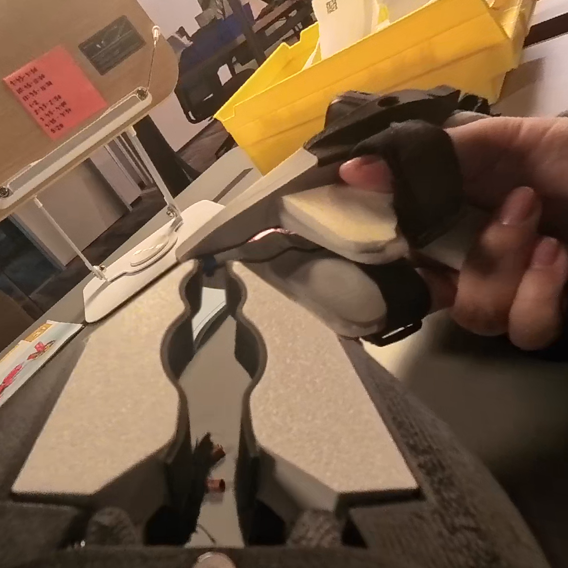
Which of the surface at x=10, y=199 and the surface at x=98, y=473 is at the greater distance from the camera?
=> surface at x=10, y=199
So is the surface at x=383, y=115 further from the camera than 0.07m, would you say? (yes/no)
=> Yes.
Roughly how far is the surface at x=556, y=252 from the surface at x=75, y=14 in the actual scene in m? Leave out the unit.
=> 0.526
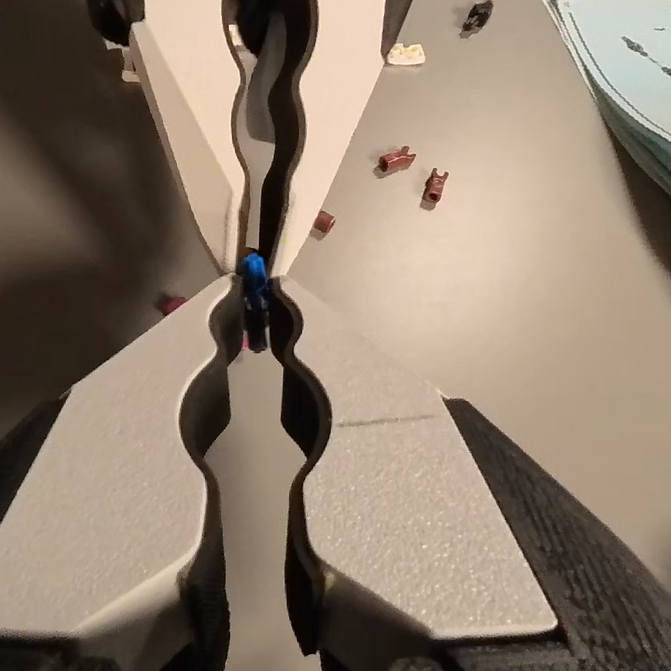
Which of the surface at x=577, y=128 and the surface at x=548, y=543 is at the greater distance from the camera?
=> surface at x=577, y=128
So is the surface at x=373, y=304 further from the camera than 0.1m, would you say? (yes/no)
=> Yes.
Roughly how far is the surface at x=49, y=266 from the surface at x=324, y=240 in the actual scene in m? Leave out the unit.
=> 0.091
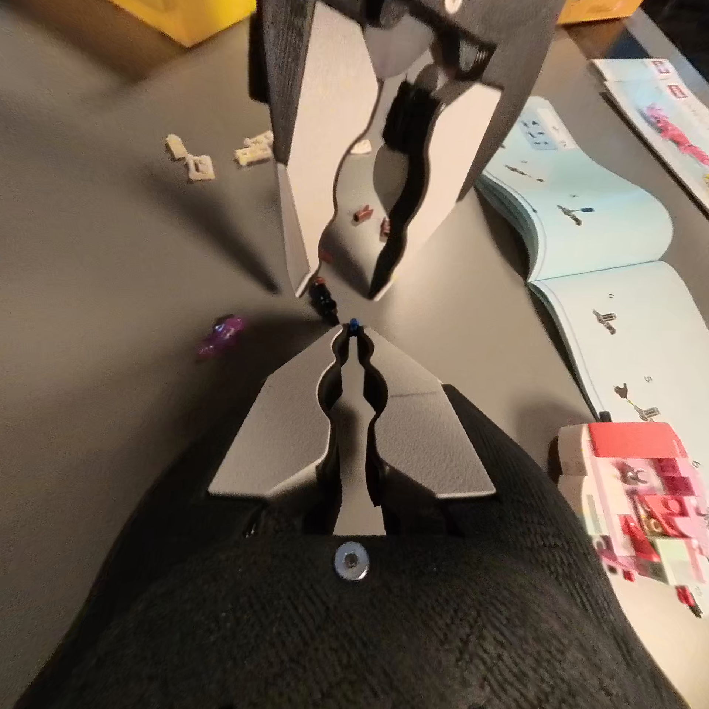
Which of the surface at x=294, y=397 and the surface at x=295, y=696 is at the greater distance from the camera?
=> surface at x=294, y=397
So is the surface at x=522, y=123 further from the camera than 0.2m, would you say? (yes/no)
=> Yes.
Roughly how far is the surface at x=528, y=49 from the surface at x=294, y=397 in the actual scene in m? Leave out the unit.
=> 0.143
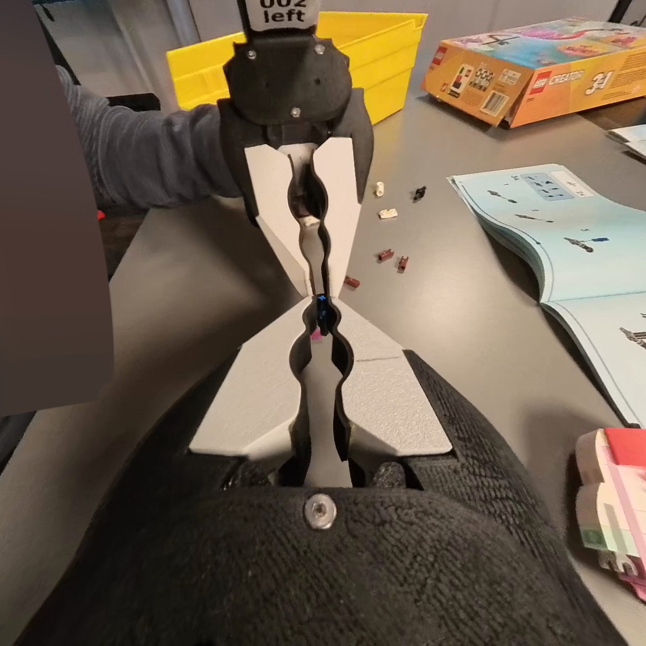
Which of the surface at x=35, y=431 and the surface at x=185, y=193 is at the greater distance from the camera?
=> surface at x=185, y=193
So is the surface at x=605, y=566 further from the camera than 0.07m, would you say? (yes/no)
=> Yes.
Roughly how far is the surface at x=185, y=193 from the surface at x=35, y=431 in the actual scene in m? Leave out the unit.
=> 0.253
